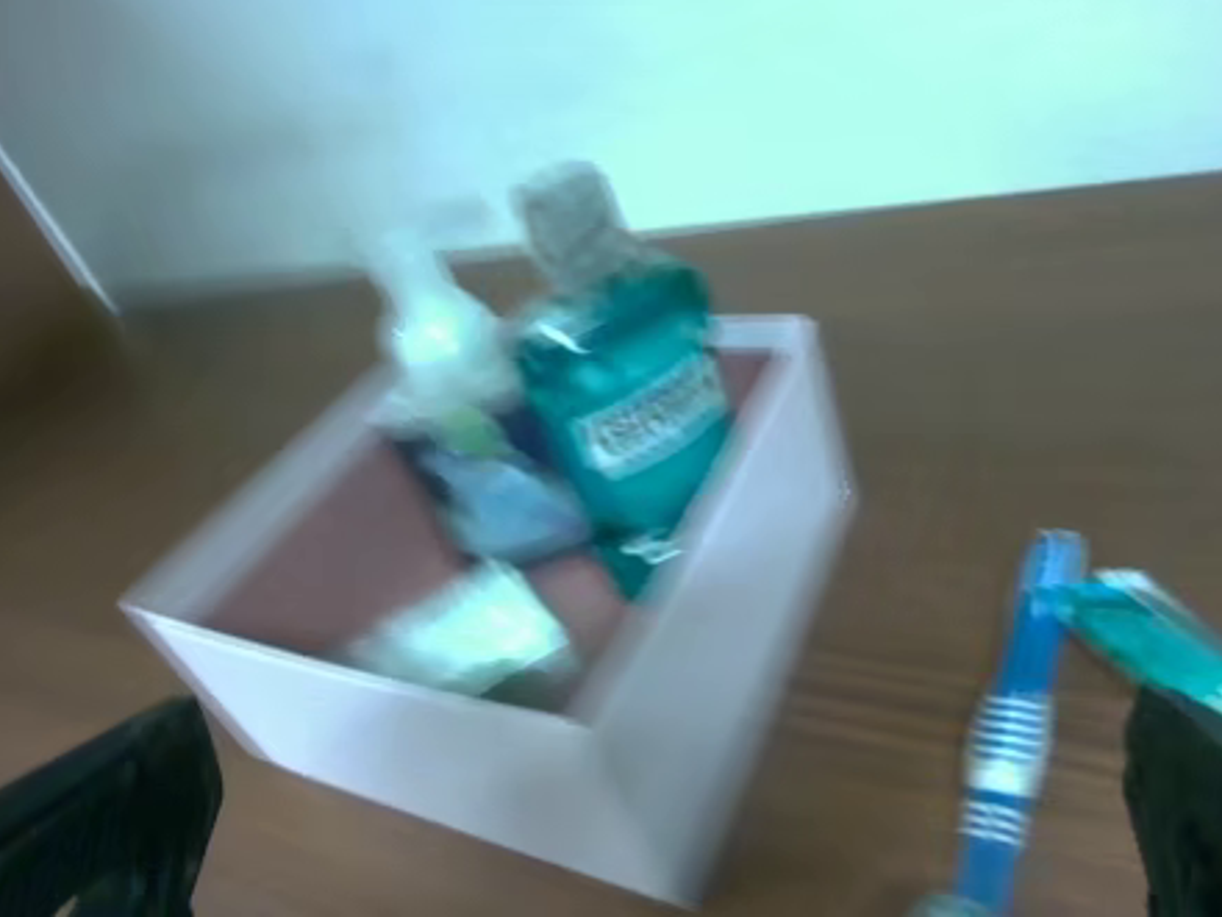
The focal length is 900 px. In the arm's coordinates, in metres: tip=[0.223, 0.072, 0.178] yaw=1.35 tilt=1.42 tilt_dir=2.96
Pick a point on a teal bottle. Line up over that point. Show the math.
Teal bottle: pixel (617, 362)
Spot straight below the gripper: below the image
Gap right in the image ≈ -0.034 m
Gap up in the image ≈ 0.214 m
Image right, in the arm's axes = (cos(yaw), sin(yaw)) = (cos(1.35), sin(1.35)) = (0.219, 0.976)
Image up, in the arm's axes = (-sin(yaw), cos(yaw)) = (-0.976, 0.219)
Move = gap right × image right + gap up × image up = -0.034 × (0.219, 0.976) + 0.214 × (-0.976, 0.219) = (-0.216, 0.014) m
Goal = tip + move = (0.223, 0.072) + (-0.216, 0.014) = (0.007, 0.086) m
Length of the move = √((-0.216)² + 0.014²) = 0.216 m
Already lined up (within 0.02 m)? 0.216 ≥ 0.02, so no
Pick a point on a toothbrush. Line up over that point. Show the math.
Toothbrush: pixel (1012, 726)
Spot straight below the gripper: below the image
Gap right in the image ≈ 0.063 m
Gap up in the image ≈ 0.122 m
Image right, in the arm's axes = (cos(yaw), sin(yaw)) = (cos(1.35), sin(1.35)) = (0.219, 0.976)
Image up, in the arm's axes = (-sin(yaw), cos(yaw)) = (-0.976, 0.219)
Move = gap right × image right + gap up × image up = 0.063 × (0.219, 0.976) + 0.122 × (-0.976, 0.219) = (-0.105, 0.088) m
Goal = tip + move = (0.223, 0.072) + (-0.105, 0.088) = (0.118, 0.160) m
Length of the move = √((-0.105)² + 0.088²) = 0.137 m
Already lined up (within 0.02 m)? 0.137 ≥ 0.02, so no
